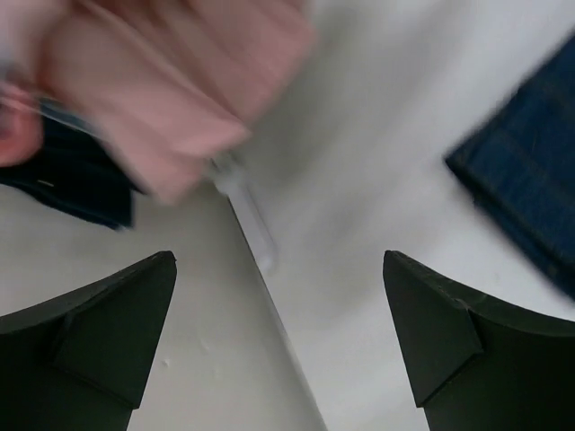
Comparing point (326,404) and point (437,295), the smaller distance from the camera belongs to point (437,295).
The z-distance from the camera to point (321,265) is 47.9 centimetres.
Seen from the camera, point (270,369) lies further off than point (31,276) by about 13.7 centimetres.
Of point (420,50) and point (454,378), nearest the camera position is point (454,378).
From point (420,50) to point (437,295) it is 40.3 centimetres.
